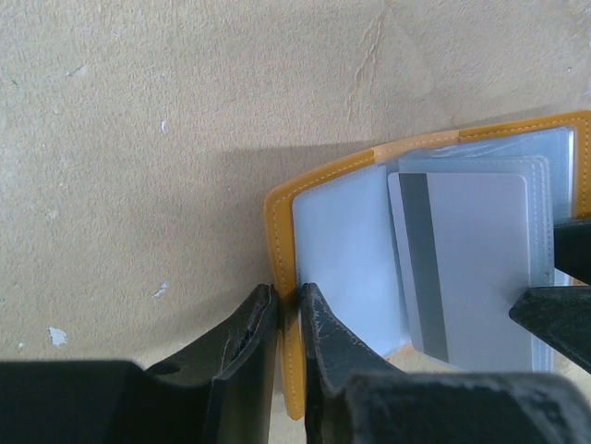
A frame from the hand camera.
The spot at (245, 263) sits 6.1 inches from the camera.
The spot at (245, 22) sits 5.3 inches from the camera.
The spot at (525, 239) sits 4.9 inches from the camera.
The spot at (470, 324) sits 5.9 inches from the camera.
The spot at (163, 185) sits 5.5 inches from the camera.
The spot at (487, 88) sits 6.9 inches from the camera.
